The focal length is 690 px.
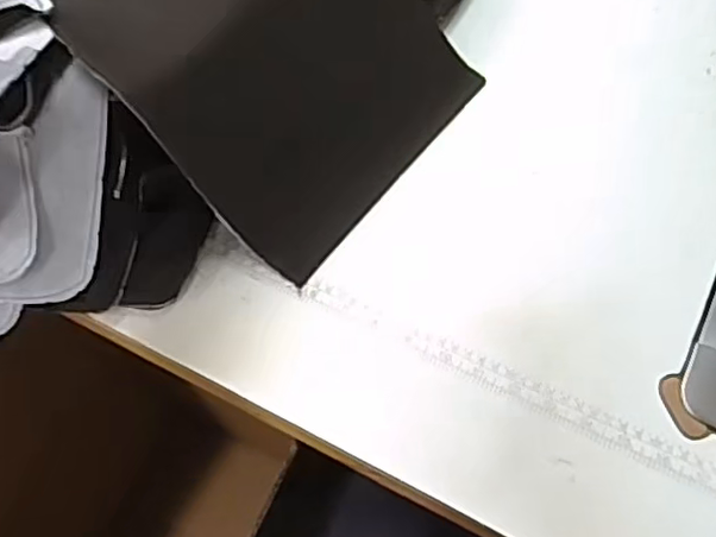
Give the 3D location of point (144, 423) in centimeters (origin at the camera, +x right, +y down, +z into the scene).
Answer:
(-30.3, 22.2, 99.6)

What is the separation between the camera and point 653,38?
0.593m

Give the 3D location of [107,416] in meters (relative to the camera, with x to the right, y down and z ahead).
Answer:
(-0.332, 0.198, 0.933)

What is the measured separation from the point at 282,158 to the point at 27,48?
0.578ft

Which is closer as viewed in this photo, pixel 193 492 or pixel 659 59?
pixel 659 59

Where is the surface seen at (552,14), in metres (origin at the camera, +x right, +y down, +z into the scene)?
(0.177, -0.231, 0.628)

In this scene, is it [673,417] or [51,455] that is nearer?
[673,417]

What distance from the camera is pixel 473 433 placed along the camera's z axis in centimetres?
48.0

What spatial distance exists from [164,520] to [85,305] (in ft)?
2.246

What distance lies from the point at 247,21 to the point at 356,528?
1.307 ft

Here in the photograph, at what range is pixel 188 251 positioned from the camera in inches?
20.47

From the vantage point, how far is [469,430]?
48.2cm

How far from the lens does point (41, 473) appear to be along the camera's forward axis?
862mm

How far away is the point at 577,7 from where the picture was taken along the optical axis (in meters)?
0.619

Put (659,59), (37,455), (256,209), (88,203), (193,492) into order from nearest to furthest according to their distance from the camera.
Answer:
1. (88,203)
2. (256,209)
3. (659,59)
4. (37,455)
5. (193,492)

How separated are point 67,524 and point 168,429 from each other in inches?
7.07

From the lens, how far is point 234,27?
0.493 metres

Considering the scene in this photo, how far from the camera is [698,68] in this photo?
0.573 metres

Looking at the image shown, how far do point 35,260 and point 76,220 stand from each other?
0.037 metres

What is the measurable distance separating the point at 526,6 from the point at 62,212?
43.9 cm

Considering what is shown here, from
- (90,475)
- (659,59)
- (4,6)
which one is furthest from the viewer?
(90,475)

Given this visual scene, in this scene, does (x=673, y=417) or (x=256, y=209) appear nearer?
(x=673, y=417)

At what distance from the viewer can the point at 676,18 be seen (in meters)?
0.582
